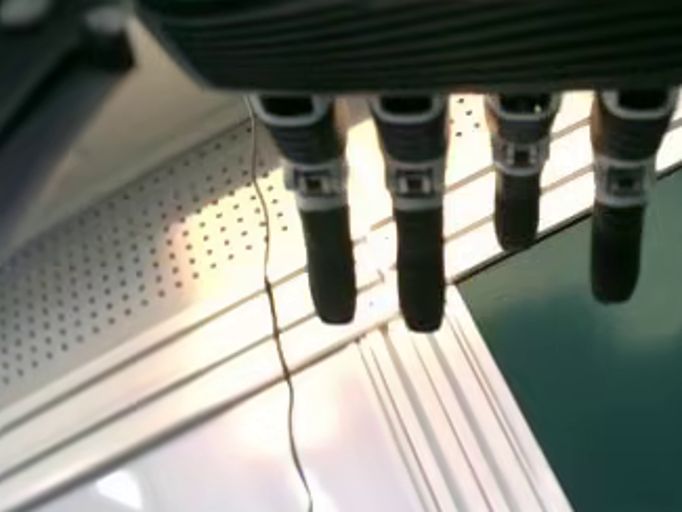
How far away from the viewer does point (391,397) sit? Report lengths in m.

about 0.734 metres

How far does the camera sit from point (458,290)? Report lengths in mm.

about 775 millimetres

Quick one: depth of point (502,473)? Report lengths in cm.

about 65.1 centimetres

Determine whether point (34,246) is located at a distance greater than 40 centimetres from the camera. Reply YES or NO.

YES

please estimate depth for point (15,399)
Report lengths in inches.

about 35.0 inches

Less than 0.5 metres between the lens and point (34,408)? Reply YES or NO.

NO

